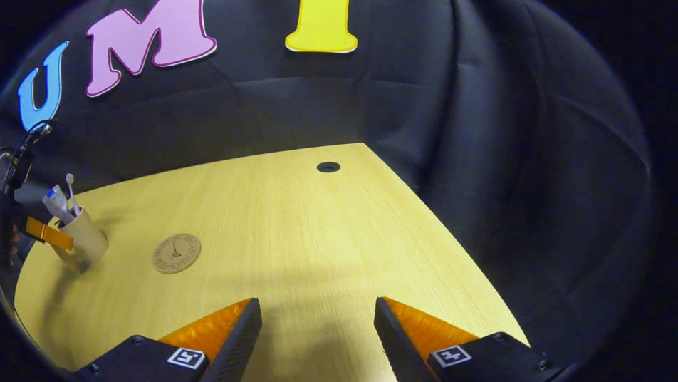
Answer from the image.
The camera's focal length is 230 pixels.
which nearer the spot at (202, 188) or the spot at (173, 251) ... the spot at (173, 251)
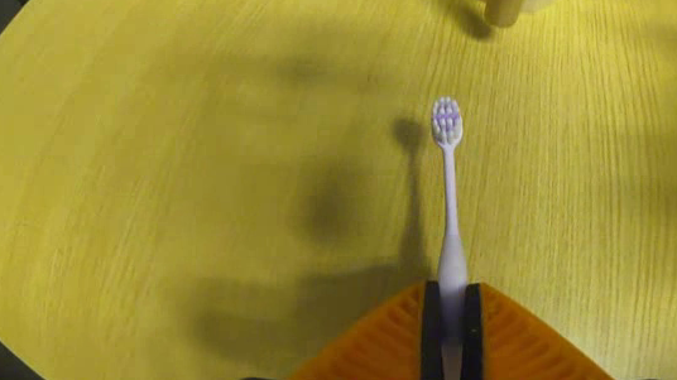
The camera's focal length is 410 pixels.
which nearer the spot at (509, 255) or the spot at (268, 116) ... the spot at (509, 255)
